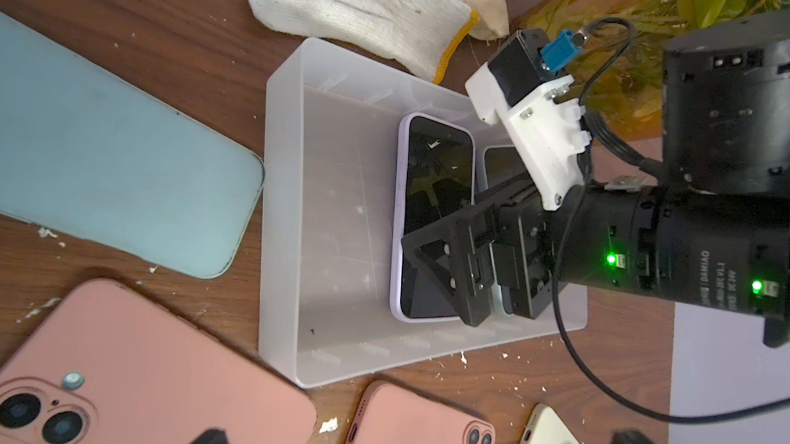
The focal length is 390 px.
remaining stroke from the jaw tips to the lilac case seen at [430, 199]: 224 mm
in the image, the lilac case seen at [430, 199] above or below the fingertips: above
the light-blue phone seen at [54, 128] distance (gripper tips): 206 mm
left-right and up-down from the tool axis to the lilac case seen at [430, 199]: right 14 mm and down 51 mm
